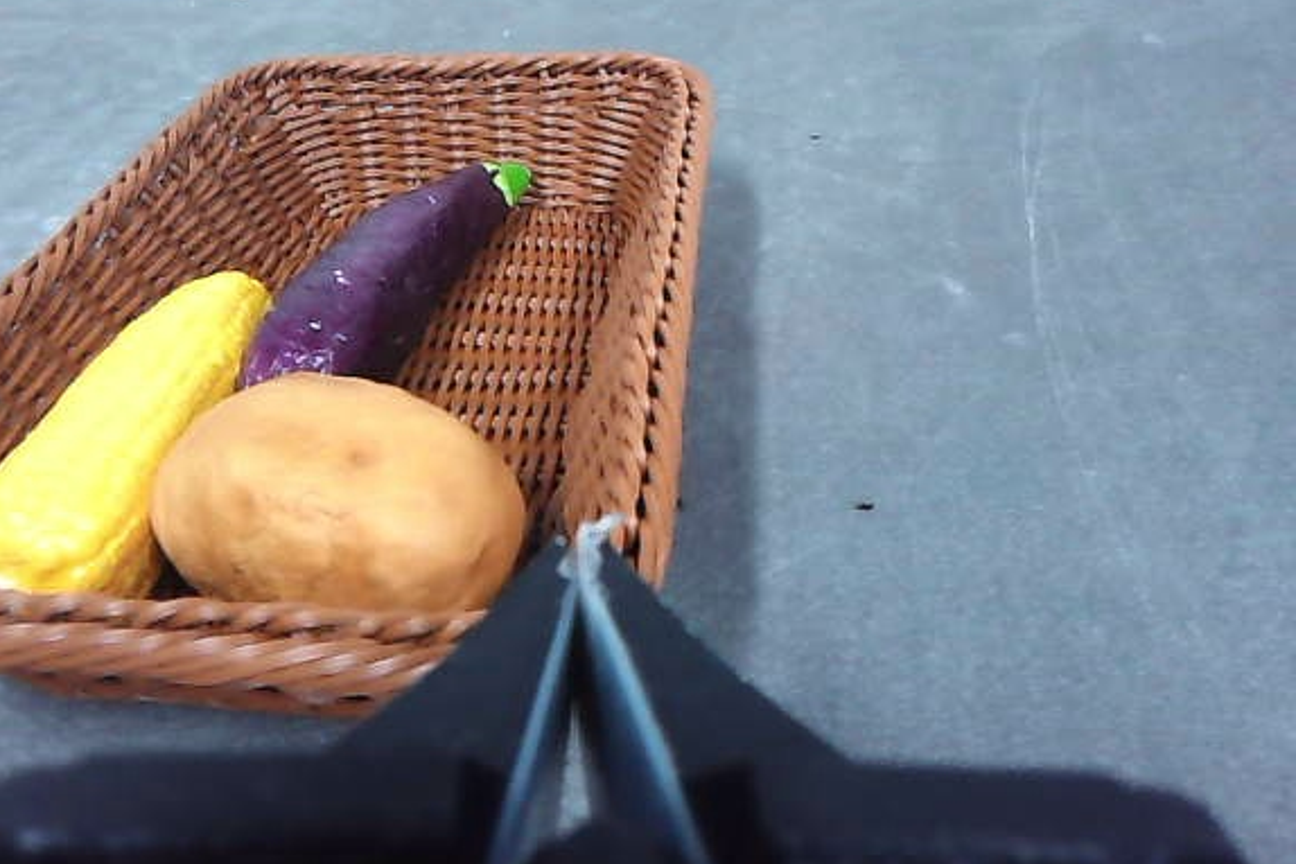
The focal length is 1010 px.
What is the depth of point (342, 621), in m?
0.181
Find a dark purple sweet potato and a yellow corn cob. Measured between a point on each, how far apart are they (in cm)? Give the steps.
Dark purple sweet potato: pixel (380, 274), depth ≈ 30.1 cm
Yellow corn cob: pixel (104, 434), depth ≈ 24.6 cm
Offset in the image plane ≈ 7.0 cm
Depth offset = 30.1 - 24.6 = 5.5 cm
Distance = √(offset in the image plane² + depth offset²) = √(7.0² + 5.5²) = 8.9 cm
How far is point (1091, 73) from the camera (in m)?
0.511
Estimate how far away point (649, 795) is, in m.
0.086
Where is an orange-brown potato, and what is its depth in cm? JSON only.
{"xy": [339, 492], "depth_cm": 20.7}
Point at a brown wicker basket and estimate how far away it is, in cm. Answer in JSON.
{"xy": [619, 186], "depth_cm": 39.9}
